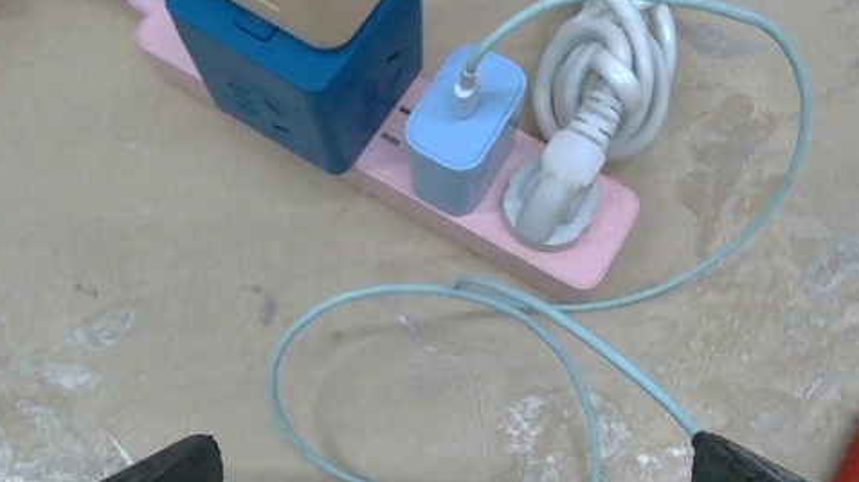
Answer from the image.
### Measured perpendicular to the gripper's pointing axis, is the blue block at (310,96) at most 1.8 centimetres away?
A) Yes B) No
B

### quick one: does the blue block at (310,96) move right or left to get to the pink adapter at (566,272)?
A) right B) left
A

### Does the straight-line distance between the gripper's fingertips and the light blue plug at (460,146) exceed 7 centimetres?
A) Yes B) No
A

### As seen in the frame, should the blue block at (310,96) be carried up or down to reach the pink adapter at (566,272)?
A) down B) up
A

